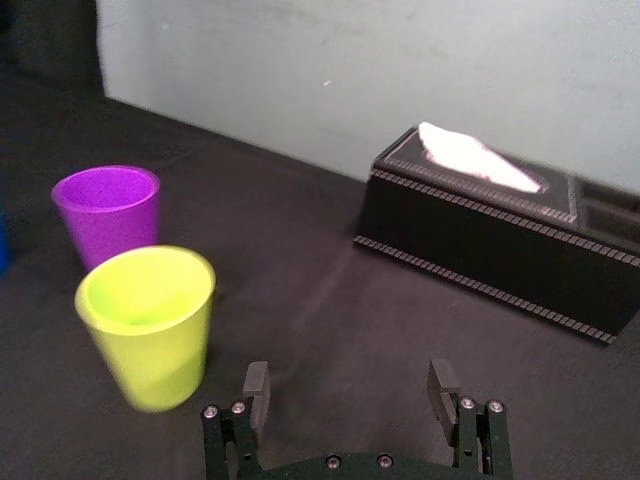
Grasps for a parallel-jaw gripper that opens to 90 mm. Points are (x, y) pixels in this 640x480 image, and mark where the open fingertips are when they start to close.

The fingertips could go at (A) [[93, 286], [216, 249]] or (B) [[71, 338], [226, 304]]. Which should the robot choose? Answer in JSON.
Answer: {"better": "B", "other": "slips"}

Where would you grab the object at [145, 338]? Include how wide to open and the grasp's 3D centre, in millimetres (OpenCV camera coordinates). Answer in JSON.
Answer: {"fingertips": [[67, 341], [230, 308]], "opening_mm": 85, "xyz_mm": [-94, 44, 219]}

